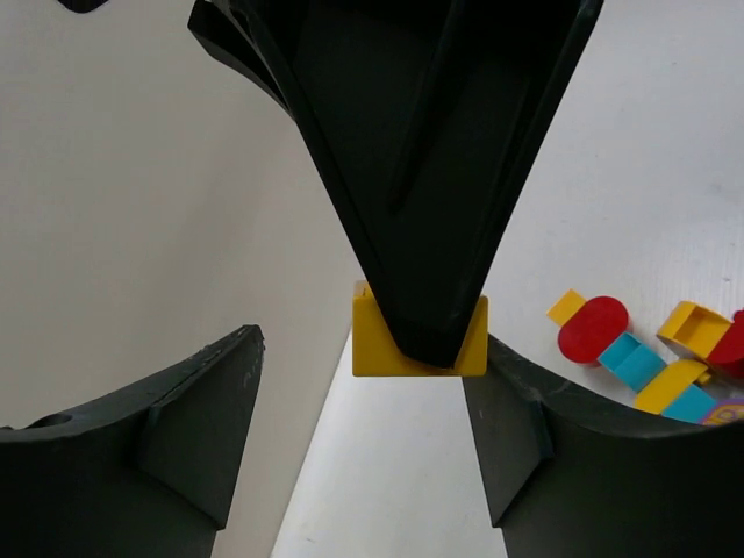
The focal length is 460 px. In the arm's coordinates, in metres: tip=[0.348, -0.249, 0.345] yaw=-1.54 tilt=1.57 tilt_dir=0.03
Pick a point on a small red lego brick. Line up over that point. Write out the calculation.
Small red lego brick: pixel (600, 320)
Spot straight below the gripper: (673, 504)
Gap right in the image ≈ 0.011 m, ignoring height (the point only appears left of the landing spot because of the viewpoint)
Gap up in the image ≈ 0.129 m
Image right, in the arm's axes = (cos(yaw), sin(yaw)) = (cos(-1.54), sin(-1.54)) = (0.031, -1.000)
Image up, in the arm's axes = (-sin(yaw), cos(yaw)) = (1.000, 0.031)
Move = gap right · image right + gap up · image up = 0.011 · (0.031, -1.000) + 0.129 · (1.000, 0.031) = (0.129, -0.007) m
New position = tip + move = (0.348, -0.249) + (0.129, -0.007) = (0.477, -0.256) m
Length of the move = √(0.129² + (-0.007)²) = 0.129 m
Lined up before moving (within 0.02 m)? 0.129 ≥ 0.02, so no
